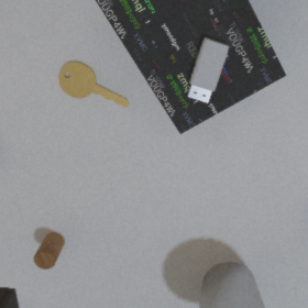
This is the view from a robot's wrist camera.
The plug at 207,69 is at a depth of 0.289 meters.
The distance between the lens and the surface at 58,18 is 0.330 meters.
The distance from the camera to the key at 85,84 is 0.343 meters.
The photo places the box at 178,25 at a depth of 0.289 meters.
In this image, the depth of the cylinder at 48,251 is roughly 0.373 meters.
